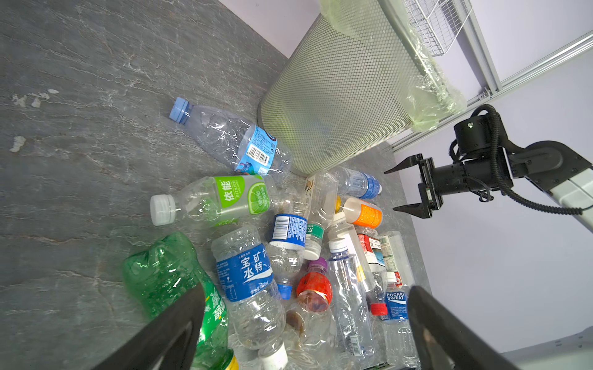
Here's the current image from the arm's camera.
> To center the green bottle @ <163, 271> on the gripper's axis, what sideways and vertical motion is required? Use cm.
left: 12.7, down: 7.1
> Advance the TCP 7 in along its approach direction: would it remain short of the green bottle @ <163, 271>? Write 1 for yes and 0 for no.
0
